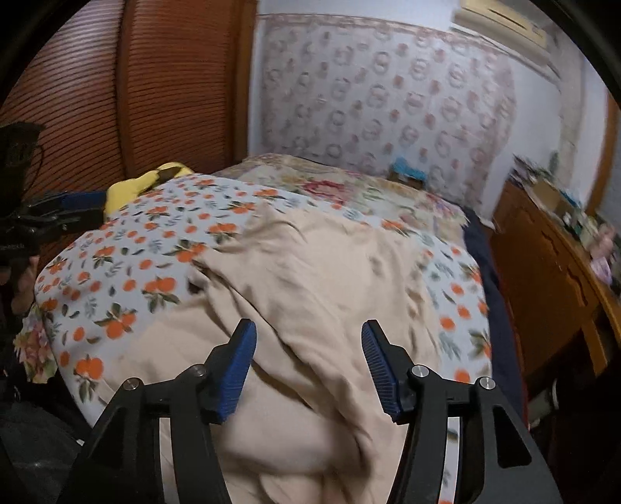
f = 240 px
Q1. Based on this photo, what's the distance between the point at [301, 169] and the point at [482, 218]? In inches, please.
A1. 66.7

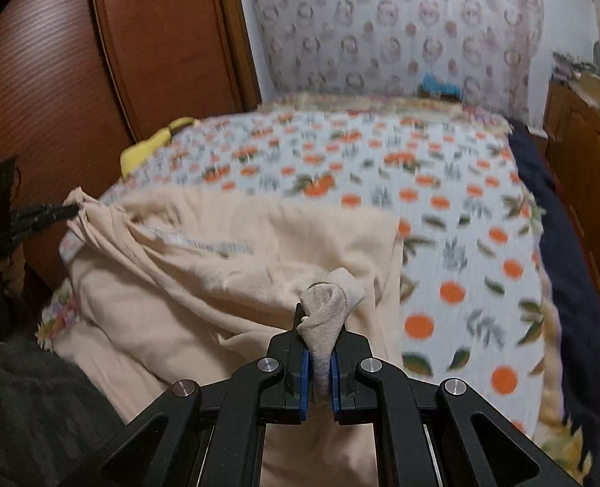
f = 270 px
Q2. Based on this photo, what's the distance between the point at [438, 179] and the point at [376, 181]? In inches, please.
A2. 3.0

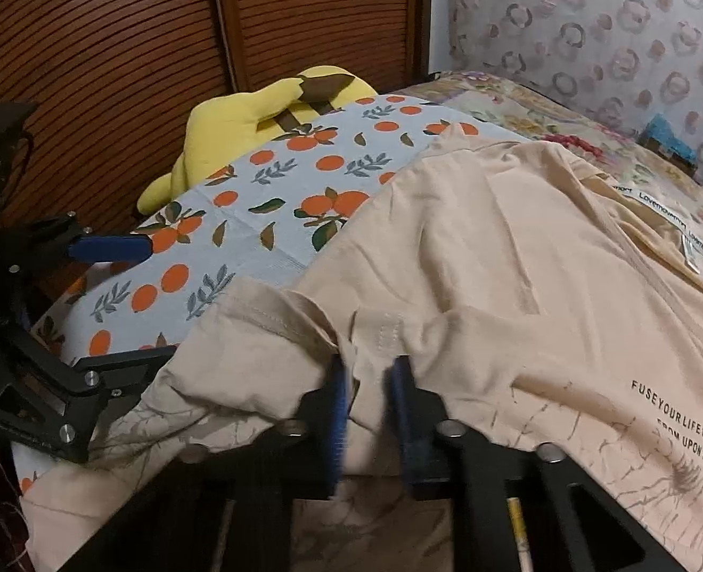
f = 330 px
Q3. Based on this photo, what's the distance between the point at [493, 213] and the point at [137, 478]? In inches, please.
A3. 9.3

